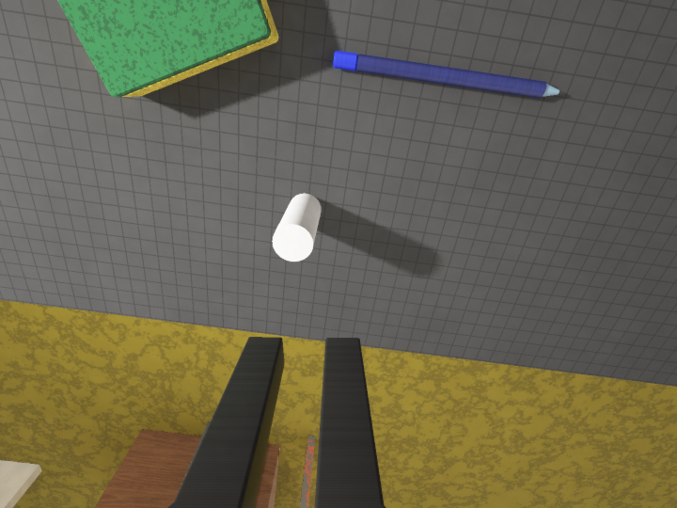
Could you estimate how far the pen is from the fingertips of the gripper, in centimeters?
About 19.6 centimeters straight-line.
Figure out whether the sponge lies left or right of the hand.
The answer is left.
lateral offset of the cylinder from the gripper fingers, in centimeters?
My estimate is 1.6 centimeters left.
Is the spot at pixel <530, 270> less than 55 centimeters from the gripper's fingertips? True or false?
true
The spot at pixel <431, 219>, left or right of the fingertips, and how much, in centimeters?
Roughly 8.0 centimeters right.
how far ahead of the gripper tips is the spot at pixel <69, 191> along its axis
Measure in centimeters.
Approx. 18.2 centimeters.
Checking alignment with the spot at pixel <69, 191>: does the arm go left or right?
From what I can see, left.
